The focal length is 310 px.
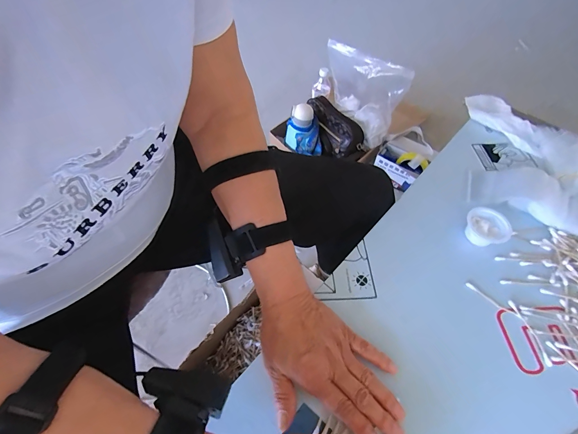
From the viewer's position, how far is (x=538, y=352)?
338 mm

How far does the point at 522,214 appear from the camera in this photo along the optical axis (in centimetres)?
43.2

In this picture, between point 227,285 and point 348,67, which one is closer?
point 227,285

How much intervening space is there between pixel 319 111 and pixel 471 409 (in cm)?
92.4

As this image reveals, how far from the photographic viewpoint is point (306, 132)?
1.002 m

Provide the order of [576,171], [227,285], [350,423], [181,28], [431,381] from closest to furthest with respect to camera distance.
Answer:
1. [181,28]
2. [350,423]
3. [431,381]
4. [576,171]
5. [227,285]

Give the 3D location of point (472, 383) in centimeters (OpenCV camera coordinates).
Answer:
(19.0, 17.3, 31.8)

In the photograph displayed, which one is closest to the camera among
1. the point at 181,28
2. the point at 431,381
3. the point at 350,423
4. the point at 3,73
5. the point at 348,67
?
the point at 3,73

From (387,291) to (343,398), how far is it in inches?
5.37

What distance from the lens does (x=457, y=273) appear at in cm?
39.2

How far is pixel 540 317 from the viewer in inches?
14.05

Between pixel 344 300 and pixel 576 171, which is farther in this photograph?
pixel 576 171

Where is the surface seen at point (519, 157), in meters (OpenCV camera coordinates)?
(0.385, -0.100, 0.512)

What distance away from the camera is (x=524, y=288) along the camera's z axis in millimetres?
380

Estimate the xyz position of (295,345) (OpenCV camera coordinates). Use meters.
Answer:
(0.006, 0.125, 0.299)

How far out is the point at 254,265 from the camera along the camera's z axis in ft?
1.059

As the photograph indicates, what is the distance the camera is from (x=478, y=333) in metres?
0.349

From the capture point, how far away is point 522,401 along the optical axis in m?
0.308

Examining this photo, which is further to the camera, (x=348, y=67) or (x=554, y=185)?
(x=348, y=67)

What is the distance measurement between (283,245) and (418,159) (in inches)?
30.46

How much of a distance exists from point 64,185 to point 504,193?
51.7 cm

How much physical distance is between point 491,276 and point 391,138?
0.762 meters

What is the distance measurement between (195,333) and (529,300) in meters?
0.702
